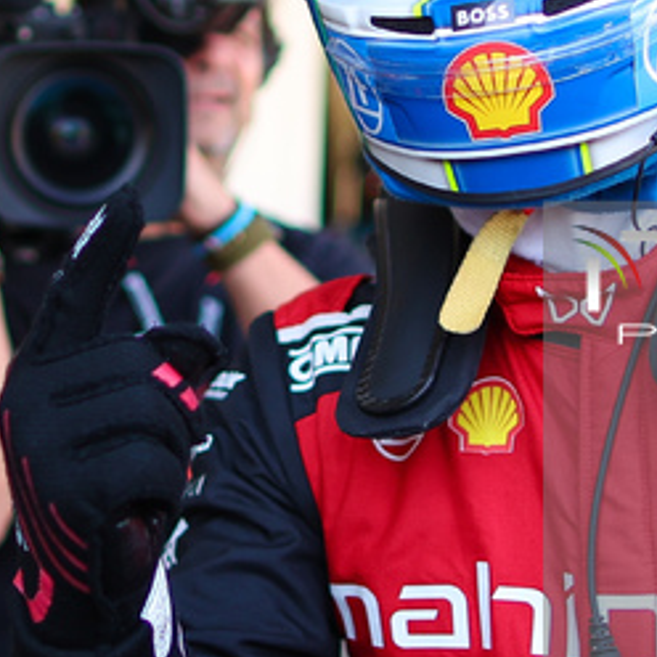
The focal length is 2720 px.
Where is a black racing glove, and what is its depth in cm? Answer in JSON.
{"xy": [96, 441], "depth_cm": 117.8}
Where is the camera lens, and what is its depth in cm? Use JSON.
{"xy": [78, 136], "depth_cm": 197.1}
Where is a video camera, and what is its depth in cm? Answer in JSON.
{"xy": [78, 86], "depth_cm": 197.5}
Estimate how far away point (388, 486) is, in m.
1.349
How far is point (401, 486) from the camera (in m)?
1.347
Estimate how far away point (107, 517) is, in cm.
116.6
